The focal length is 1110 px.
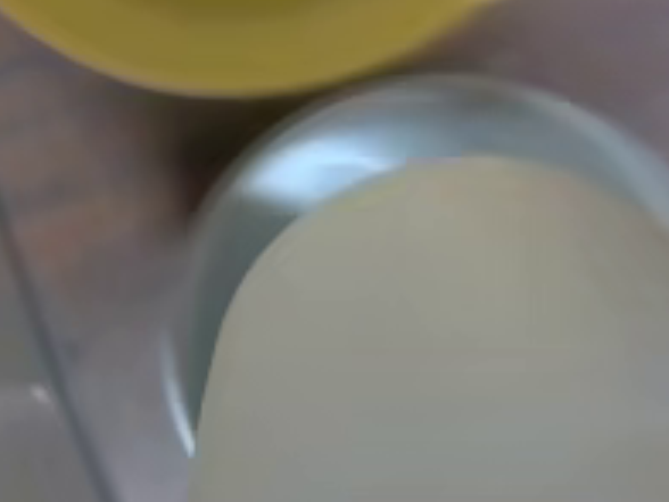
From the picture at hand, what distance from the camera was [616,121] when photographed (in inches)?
9.87

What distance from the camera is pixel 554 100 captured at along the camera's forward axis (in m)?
0.25

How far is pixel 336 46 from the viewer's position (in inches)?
7.42

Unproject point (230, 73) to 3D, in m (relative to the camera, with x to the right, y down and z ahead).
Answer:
(-0.018, -0.029, 0.182)

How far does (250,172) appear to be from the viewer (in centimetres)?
23.5

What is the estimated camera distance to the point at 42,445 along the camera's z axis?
24.3 cm

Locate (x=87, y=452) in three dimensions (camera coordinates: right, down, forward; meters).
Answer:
(-0.056, 0.045, 0.244)

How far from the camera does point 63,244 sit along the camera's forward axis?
0.24 meters

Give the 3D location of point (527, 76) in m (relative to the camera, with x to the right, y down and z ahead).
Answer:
(0.039, -0.037, 0.247)

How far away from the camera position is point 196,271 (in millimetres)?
240

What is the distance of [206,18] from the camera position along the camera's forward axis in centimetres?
20.1

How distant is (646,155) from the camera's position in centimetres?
25.2
